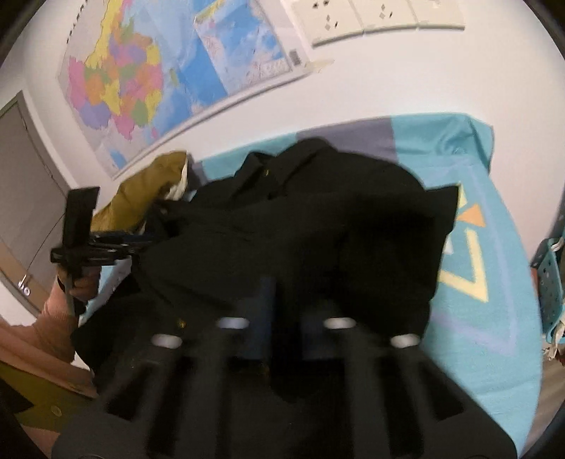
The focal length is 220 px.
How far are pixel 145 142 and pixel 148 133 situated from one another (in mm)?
42

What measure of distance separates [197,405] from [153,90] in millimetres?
573

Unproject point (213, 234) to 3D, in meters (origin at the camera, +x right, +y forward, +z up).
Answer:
(-0.074, 0.217, -0.005)

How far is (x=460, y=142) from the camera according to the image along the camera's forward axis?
242 mm

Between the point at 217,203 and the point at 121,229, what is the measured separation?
22.8 centimetres

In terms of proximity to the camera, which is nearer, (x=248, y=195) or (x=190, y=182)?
(x=248, y=195)

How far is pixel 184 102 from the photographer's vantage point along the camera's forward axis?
37.8 cm

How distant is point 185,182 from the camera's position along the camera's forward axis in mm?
452

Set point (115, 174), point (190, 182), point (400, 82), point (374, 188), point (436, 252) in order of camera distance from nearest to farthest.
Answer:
point (436, 252) < point (374, 188) < point (400, 82) < point (190, 182) < point (115, 174)

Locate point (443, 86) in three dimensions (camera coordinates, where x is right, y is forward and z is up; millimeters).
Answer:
(244, 211, 220)

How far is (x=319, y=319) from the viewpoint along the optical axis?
0.272ft

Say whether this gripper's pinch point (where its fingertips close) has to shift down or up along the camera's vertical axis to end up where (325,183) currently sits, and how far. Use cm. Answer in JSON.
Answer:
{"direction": "up", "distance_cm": 8.7}

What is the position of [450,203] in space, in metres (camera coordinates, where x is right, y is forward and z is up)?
(0.133, 0.136, 0.020)

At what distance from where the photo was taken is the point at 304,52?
0.255m

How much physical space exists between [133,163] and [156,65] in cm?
38.7

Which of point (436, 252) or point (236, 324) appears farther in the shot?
point (436, 252)

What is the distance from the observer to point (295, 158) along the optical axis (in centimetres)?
26.9

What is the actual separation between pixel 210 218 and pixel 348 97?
27.7 centimetres

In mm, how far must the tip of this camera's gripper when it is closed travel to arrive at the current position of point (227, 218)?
124

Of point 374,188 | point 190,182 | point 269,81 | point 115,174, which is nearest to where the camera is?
point 374,188

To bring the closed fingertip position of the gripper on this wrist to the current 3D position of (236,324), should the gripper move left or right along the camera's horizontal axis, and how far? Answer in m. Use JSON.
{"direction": "left", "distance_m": 0.020}

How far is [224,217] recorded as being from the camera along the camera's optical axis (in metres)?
0.227

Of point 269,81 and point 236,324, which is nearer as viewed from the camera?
point 236,324

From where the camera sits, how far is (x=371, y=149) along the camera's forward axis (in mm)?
322

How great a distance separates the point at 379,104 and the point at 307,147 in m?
0.150

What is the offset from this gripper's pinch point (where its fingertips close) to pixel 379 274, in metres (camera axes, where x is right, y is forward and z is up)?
(0.065, 0.010, 0.005)

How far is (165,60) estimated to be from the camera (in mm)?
302
